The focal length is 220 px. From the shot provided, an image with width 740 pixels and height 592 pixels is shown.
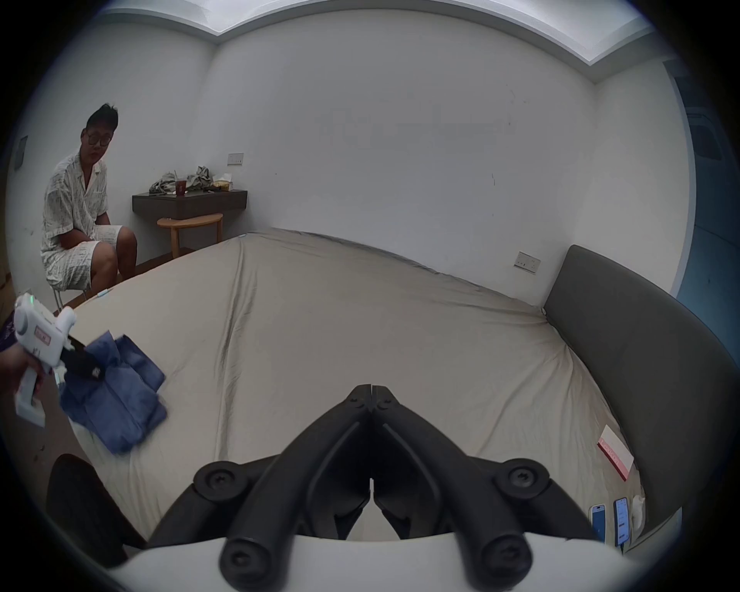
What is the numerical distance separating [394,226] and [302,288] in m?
0.750

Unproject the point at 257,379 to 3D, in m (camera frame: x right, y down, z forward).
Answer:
(-0.231, 0.171, 0.394)

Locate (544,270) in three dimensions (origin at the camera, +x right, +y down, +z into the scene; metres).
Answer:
(1.148, -0.173, 1.141)

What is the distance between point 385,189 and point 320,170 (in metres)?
0.439

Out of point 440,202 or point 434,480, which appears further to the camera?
point 440,202

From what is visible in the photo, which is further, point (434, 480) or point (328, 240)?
point (328, 240)

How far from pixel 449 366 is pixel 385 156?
115.7 cm

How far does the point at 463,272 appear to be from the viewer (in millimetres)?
1292

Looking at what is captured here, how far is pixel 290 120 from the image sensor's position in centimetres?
109.9

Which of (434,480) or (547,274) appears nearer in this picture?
(434,480)

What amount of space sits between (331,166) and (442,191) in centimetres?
68.9

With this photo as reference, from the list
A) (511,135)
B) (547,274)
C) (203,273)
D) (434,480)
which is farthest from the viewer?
(547,274)

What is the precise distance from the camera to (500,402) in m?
0.464

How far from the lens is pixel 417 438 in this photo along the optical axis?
0.067 metres

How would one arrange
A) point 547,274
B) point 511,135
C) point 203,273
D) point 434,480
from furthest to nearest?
1. point 547,274
2. point 511,135
3. point 203,273
4. point 434,480

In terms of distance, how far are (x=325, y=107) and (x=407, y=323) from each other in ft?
4.536

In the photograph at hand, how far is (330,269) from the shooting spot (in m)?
0.969

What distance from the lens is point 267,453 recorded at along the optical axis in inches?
10.65

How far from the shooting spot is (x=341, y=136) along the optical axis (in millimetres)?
1101

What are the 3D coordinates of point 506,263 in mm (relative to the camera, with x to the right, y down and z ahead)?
(859, -206, 1198)

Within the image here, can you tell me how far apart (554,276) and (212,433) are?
178.4 centimetres

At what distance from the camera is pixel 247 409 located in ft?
1.075

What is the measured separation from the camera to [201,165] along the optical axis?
4.417 feet
